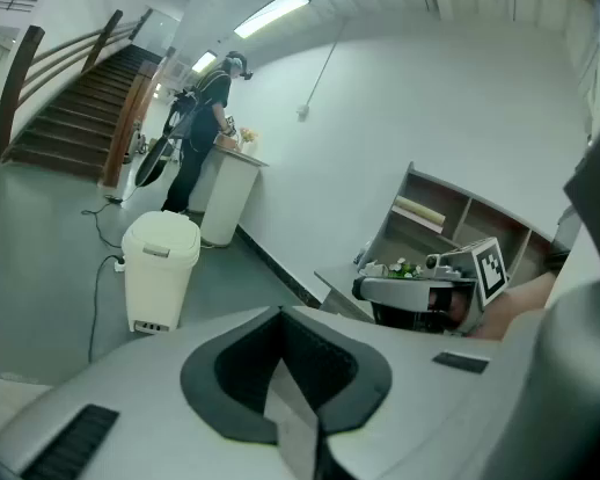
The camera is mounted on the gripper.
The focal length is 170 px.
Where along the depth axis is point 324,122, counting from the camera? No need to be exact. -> Estimated at 118 centimetres.
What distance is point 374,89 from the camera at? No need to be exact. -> 93 centimetres or so.
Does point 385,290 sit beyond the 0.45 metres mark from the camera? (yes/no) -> no
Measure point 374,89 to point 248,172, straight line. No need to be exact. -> They're about 111 centimetres apart.
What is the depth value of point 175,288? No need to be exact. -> The depth is 44 centimetres.
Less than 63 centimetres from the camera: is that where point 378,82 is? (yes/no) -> no
